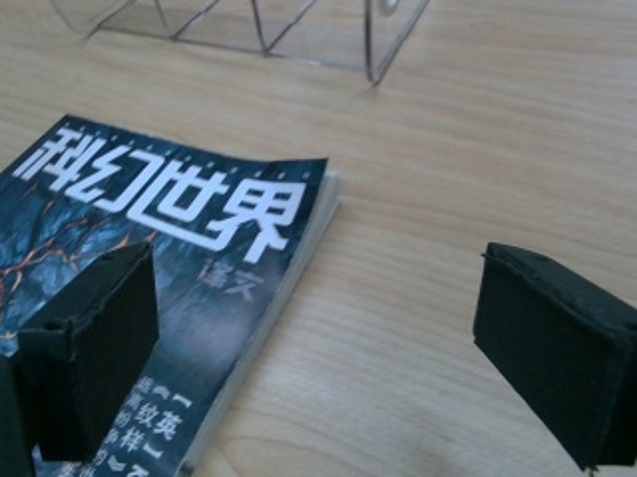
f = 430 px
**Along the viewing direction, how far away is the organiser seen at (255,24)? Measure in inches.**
~12.1 in

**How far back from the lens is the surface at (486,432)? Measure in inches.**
~5.8 in

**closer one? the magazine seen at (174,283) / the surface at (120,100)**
The magazine seen at (174,283)

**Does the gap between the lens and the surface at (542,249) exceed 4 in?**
Yep

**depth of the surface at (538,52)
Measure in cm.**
~26.1 cm

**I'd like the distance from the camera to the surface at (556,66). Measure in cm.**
~25.2 cm

